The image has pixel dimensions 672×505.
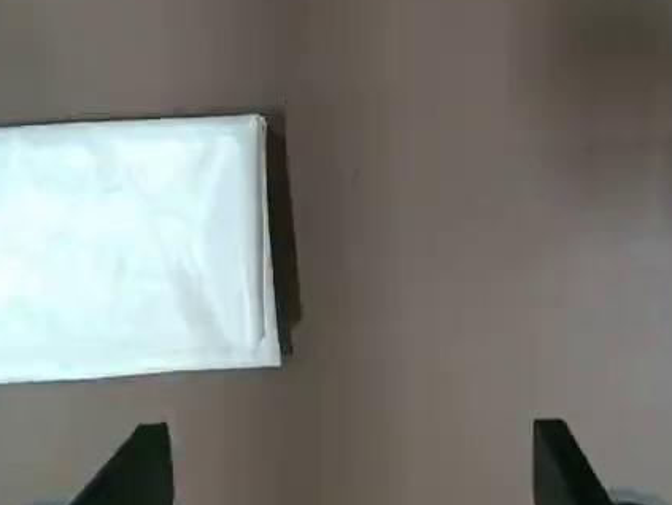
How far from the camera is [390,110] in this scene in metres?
0.570

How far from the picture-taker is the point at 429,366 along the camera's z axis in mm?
603

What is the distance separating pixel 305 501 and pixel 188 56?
44.6cm

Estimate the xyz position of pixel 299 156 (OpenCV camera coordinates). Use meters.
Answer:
(-0.034, -0.092, 0.584)

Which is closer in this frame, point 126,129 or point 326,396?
point 126,129

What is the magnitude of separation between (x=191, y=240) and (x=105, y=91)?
0.533ft

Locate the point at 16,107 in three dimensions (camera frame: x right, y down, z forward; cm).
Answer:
(-29.9, -13.8, 59.6)

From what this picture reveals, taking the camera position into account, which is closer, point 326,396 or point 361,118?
point 361,118

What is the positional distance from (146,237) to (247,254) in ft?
0.319

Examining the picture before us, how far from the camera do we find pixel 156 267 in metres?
0.597

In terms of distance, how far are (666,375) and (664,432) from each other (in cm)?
5.8

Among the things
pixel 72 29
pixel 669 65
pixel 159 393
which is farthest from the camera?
pixel 159 393

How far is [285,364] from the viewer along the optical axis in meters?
0.614

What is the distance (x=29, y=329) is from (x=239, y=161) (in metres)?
0.261

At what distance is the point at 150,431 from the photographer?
14.8cm

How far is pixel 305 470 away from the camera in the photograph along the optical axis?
62.7 centimetres

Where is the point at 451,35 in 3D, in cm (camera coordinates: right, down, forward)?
(10.8, -20.3, 55.5)

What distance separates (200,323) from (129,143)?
0.179m

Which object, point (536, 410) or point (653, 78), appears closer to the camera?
point (653, 78)

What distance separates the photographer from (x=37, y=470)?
64.6 centimetres

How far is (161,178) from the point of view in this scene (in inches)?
22.85

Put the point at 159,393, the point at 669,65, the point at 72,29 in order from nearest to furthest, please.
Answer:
the point at 669,65 < the point at 72,29 < the point at 159,393

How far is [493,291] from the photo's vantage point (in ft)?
1.927
